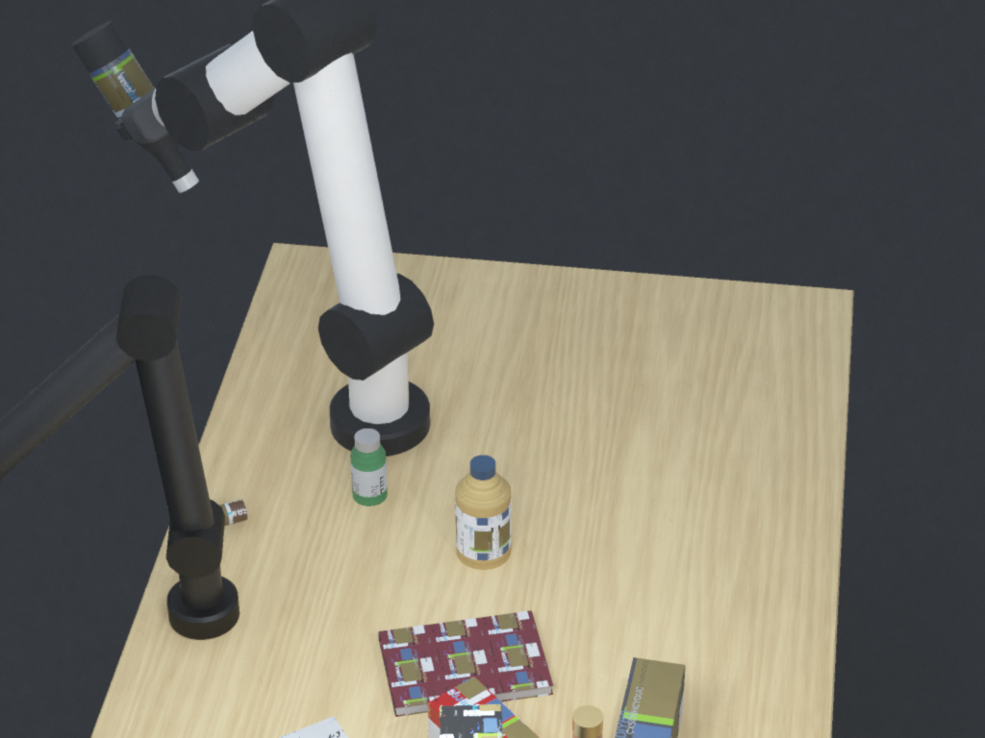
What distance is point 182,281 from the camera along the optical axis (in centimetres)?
433.3

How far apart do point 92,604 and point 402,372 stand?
0.93 meters

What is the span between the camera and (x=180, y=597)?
109.40 inches

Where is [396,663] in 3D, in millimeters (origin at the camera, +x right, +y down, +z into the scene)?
(-107, 328, 2723)

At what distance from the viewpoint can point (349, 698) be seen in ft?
8.87

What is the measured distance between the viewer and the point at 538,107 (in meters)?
4.78

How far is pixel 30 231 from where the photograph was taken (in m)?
4.46

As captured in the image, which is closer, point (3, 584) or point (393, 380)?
point (393, 380)

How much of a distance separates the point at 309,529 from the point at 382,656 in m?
0.23

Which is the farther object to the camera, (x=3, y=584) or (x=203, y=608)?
(x=3, y=584)

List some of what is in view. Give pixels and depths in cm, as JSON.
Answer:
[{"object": "book", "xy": [464, 657], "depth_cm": 273.0}]

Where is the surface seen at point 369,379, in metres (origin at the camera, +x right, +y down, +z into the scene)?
(-0.149, 0.012, 2.975)

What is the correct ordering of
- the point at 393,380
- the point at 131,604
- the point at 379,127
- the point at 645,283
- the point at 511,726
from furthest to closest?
the point at 379,127 → the point at 131,604 → the point at 645,283 → the point at 393,380 → the point at 511,726

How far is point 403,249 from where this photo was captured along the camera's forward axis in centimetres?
440.6

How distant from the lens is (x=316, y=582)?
284.7 centimetres

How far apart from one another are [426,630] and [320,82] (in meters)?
0.63

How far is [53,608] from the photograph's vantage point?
3.69 metres

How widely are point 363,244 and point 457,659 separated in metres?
0.51
